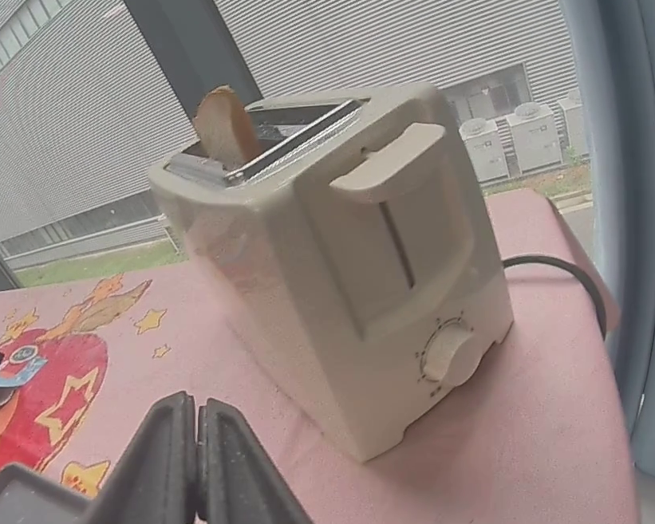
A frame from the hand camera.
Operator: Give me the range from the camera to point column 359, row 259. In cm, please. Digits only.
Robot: 18.4
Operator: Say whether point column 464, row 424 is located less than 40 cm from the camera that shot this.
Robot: yes
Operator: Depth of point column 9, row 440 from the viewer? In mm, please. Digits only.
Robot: 320
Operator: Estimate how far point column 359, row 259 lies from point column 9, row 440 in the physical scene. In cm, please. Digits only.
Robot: 38.6
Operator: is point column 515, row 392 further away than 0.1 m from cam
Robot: yes
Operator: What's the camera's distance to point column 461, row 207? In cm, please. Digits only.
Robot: 20.7
